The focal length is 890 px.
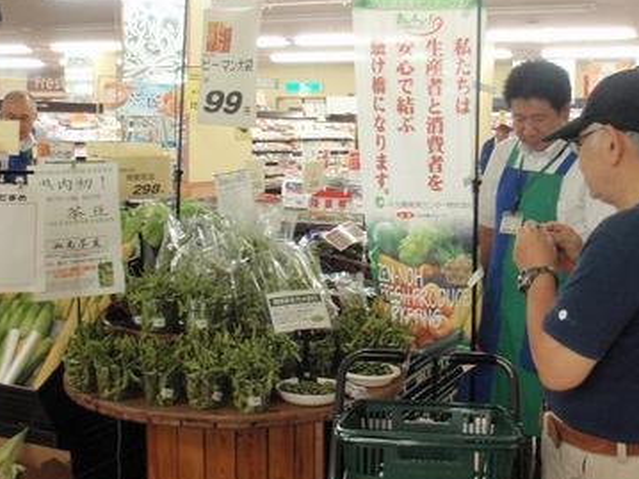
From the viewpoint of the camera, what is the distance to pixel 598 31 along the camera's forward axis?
16.1 meters

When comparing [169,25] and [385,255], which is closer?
[385,255]

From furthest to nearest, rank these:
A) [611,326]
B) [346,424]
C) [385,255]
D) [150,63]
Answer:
[150,63] > [385,255] > [346,424] > [611,326]

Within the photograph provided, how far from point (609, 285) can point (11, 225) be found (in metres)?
2.05

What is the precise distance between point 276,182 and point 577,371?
9907mm

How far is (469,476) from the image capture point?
1.77m

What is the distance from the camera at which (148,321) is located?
302cm

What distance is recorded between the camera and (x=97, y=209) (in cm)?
313

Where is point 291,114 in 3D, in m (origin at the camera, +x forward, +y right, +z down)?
(15.90, -0.51, -2.23)

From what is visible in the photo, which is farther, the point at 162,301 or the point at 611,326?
the point at 162,301

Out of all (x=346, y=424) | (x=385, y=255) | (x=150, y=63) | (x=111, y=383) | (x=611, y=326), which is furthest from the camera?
(x=150, y=63)

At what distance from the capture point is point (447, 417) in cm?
212

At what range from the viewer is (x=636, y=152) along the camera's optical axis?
1795 mm

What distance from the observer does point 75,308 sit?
139 inches

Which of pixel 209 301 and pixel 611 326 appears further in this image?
pixel 209 301

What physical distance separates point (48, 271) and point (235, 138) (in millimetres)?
6028

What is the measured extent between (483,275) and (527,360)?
513mm

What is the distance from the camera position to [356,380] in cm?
276

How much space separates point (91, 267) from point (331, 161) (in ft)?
35.4

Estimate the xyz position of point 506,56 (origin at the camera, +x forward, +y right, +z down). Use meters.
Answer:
(20.48, 4.31, -4.23)

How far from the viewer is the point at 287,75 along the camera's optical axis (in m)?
25.8

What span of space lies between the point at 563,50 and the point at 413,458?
19.0 metres

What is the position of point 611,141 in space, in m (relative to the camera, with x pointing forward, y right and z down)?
(1.81, 0.60, -0.20)
